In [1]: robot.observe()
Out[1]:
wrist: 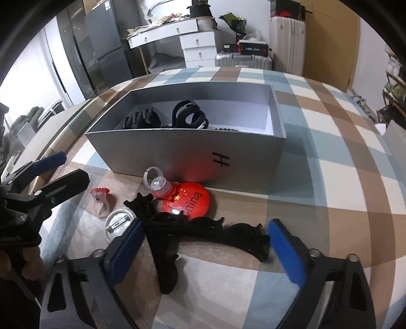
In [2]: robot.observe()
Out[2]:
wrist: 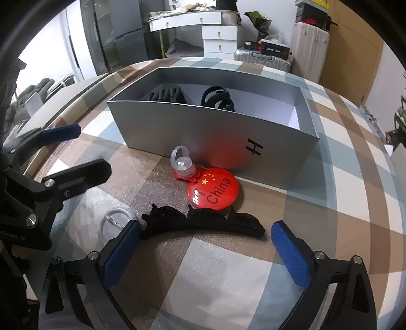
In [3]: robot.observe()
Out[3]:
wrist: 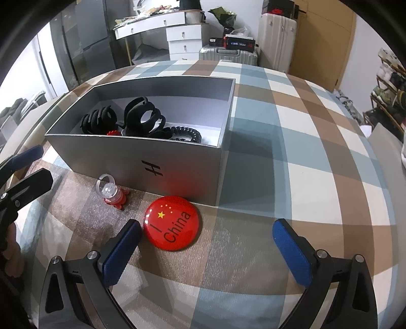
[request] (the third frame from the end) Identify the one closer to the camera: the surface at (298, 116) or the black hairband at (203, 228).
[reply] The closer one is the black hairband at (203, 228).
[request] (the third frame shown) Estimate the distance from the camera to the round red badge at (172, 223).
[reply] 0.11 m from the camera.
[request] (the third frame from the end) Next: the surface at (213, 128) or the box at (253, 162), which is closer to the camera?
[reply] The box at (253, 162) is in front.
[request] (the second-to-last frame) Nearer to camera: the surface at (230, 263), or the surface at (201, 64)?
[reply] The surface at (230, 263) is closer.
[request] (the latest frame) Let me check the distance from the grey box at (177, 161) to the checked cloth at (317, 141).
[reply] Roughly 0.19 m.
